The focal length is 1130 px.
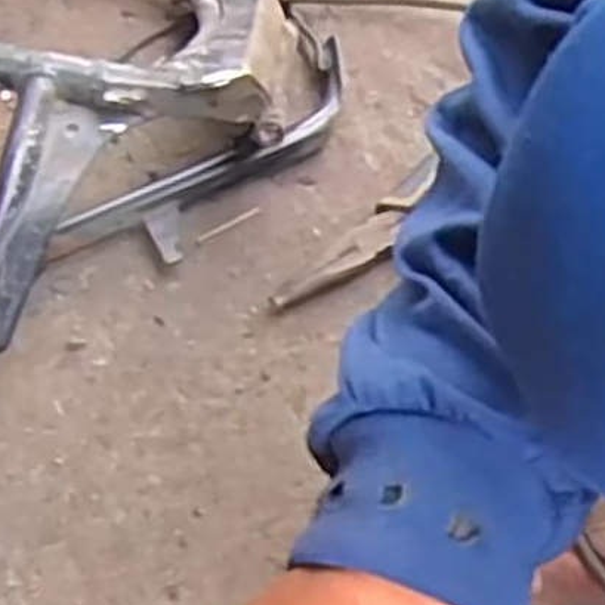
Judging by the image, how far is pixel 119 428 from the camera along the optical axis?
0.547 metres

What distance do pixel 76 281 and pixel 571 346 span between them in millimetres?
431

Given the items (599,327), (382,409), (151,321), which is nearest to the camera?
(599,327)

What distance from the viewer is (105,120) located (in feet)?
1.752

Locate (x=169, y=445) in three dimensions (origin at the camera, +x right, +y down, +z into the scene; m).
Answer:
(-0.065, 0.069, 0.544)

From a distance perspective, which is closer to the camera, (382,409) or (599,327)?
(599,327)

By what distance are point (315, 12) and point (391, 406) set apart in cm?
44.8

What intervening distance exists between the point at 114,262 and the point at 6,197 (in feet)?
0.348

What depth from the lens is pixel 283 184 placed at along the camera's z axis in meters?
0.620

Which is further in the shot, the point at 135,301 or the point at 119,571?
the point at 135,301

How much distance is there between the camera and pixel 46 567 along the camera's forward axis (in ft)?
1.676

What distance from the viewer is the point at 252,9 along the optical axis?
0.611 meters

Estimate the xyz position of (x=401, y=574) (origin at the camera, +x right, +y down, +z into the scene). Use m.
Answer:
(0.021, 0.059, 0.253)

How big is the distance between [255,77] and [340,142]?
0.094 metres

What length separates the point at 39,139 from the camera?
50.5cm

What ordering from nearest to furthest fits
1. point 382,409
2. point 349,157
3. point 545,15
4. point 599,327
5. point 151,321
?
1. point 599,327
2. point 382,409
3. point 545,15
4. point 151,321
5. point 349,157

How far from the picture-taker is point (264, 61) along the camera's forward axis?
22.52 inches

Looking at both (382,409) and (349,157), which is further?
(349,157)

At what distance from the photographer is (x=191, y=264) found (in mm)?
592

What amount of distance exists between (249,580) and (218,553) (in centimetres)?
1.8

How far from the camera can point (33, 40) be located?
2.172 ft

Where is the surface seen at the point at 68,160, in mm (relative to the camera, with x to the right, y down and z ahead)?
(-109, -66, 514)

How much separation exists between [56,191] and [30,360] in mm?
100
